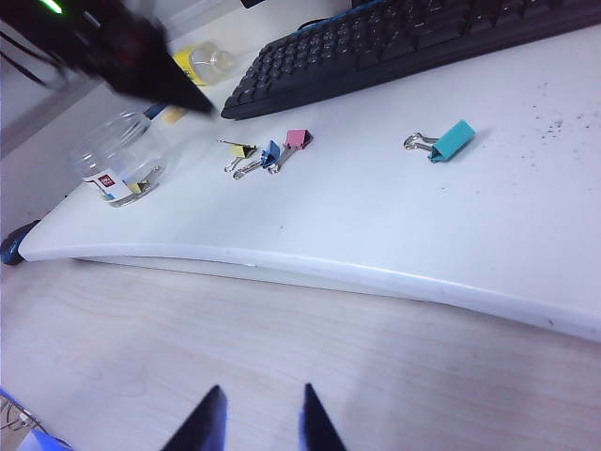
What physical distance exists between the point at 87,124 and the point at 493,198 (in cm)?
86.8

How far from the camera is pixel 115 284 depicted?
488mm

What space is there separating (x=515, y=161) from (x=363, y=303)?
0.128 m

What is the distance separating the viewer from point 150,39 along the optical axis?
33.0 cm

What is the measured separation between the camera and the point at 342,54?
0.422 metres

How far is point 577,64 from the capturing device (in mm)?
269

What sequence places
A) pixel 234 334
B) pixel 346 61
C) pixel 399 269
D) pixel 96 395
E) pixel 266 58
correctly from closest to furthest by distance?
pixel 399 269
pixel 234 334
pixel 96 395
pixel 346 61
pixel 266 58

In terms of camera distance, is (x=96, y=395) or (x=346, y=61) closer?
(x=96, y=395)

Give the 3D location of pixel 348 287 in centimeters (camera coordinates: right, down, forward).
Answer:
(2.7, 4.0, 26.9)

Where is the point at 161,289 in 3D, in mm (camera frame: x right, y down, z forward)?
(-147, 67, 433)

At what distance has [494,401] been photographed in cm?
20.7

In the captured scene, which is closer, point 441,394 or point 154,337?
point 441,394

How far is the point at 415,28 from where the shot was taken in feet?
1.232

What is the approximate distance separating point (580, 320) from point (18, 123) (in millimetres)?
916

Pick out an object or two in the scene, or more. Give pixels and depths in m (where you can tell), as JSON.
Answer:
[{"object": "pale-yellow clip", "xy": [242, 149], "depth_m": 0.417}, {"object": "round transparent plastic box", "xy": [120, 169]}]

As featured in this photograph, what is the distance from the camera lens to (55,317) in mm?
500

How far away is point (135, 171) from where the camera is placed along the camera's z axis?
1.560 ft

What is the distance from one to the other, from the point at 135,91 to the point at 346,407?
0.277m
